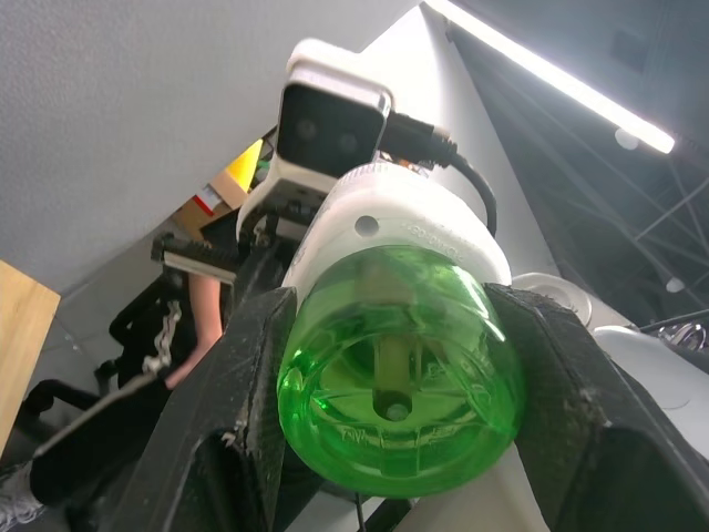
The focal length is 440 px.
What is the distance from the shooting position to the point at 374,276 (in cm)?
8.8

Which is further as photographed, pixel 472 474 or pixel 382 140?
pixel 382 140

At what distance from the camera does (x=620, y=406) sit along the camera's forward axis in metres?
0.061

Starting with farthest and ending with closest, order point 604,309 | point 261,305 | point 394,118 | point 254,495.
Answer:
1. point 604,309
2. point 394,118
3. point 261,305
4. point 254,495

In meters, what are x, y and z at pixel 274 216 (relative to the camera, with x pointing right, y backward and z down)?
(-0.033, -0.187, -0.019)

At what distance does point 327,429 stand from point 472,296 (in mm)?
38

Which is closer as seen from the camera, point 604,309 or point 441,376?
point 441,376

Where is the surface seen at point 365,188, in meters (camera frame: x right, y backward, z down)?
(0.003, -0.112, -0.018)

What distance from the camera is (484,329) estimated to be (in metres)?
0.076

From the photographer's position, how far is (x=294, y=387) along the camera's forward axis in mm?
79

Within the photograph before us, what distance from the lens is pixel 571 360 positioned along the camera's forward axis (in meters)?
0.068

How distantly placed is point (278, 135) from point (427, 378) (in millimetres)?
127

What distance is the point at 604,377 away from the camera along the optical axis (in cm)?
6.5

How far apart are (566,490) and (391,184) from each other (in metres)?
0.075

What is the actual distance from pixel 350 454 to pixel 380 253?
1.67 inches

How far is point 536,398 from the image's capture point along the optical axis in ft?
0.245

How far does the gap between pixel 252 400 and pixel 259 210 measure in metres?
0.136

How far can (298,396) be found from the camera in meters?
0.080

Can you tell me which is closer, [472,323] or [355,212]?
[472,323]

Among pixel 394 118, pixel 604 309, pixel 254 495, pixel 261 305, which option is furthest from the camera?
pixel 604 309

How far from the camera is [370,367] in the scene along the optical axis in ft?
0.269

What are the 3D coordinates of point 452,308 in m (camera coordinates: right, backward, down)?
(0.017, -0.077, 0.008)

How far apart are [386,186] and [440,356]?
50 mm
